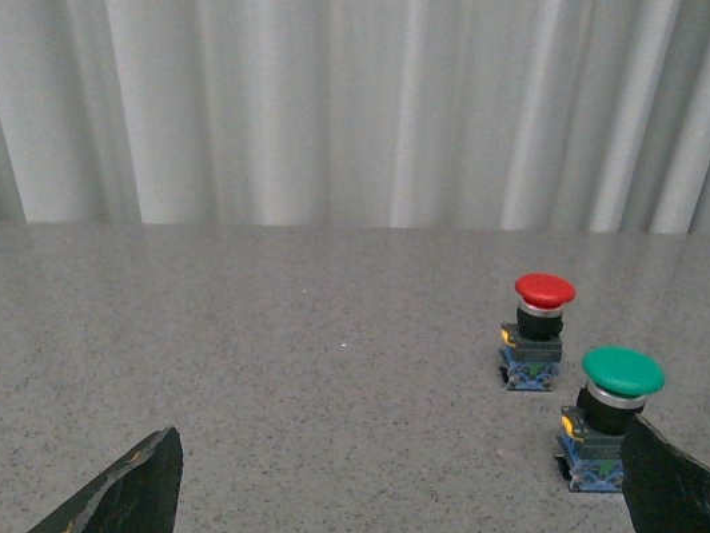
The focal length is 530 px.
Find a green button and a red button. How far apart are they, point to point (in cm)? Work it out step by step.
Green button: at (621, 370), depth ~ 26.8 cm
Red button: at (541, 290), depth ~ 34.5 cm
Offset across the image ~ 4.8 cm
Depth offset = 34.5 - 26.8 = 7.7 cm
Distance = sqrt(offset across the image**2 + depth offset**2) = sqrt(4.8**2 + 7.7**2) = 9.1 cm
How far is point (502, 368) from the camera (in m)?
0.389
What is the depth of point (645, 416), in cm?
35.4
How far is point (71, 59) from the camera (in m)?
0.627
